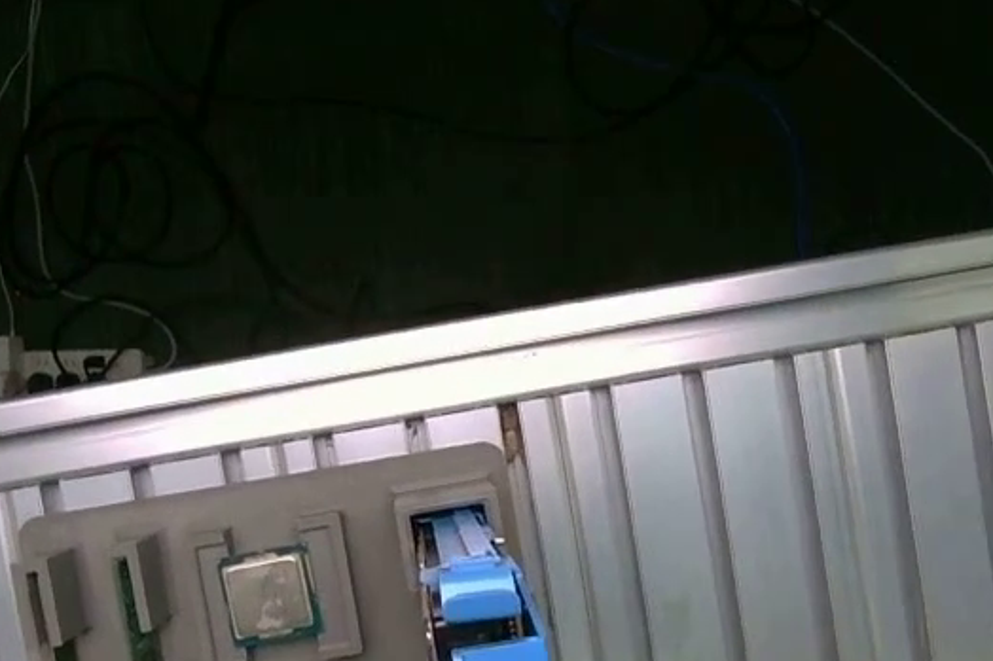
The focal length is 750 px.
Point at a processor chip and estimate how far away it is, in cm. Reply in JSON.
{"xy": [268, 595], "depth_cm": 30.0}
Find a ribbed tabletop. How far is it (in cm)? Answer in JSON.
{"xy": [804, 525], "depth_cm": 32.1}
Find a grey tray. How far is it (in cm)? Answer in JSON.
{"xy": [370, 485], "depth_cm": 31.2}
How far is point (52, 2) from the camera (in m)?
1.141
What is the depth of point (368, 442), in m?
0.318
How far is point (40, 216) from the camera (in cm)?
115.5
